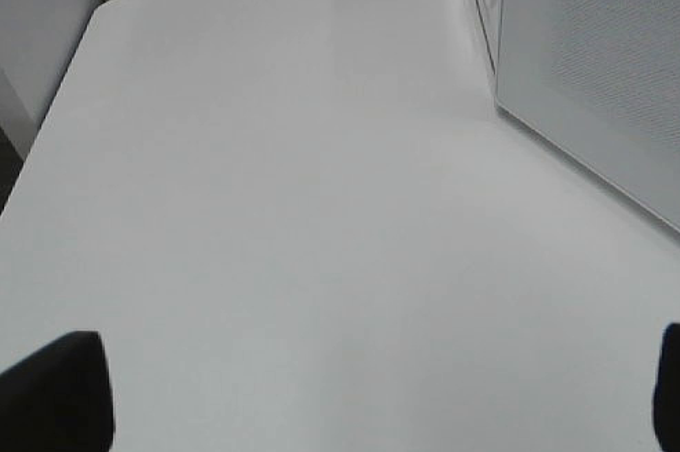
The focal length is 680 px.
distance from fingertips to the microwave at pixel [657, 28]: 12.0in
